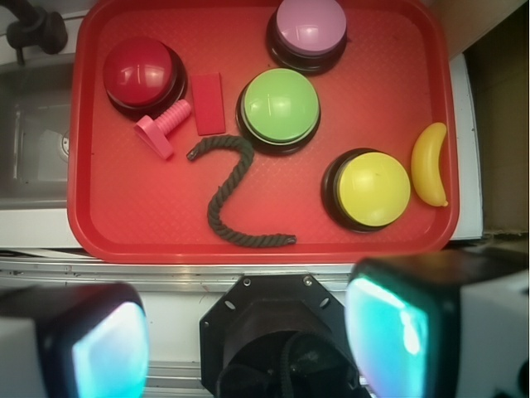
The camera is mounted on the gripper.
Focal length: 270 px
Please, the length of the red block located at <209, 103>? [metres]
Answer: 0.060 metres
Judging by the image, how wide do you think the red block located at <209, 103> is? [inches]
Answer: 1.2 inches
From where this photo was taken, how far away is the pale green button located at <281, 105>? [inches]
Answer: 9.9 inches
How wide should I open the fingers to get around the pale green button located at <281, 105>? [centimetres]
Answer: 7.7 centimetres
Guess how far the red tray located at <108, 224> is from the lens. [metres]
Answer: 0.279 metres
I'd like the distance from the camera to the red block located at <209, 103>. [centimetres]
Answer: 27.7 centimetres
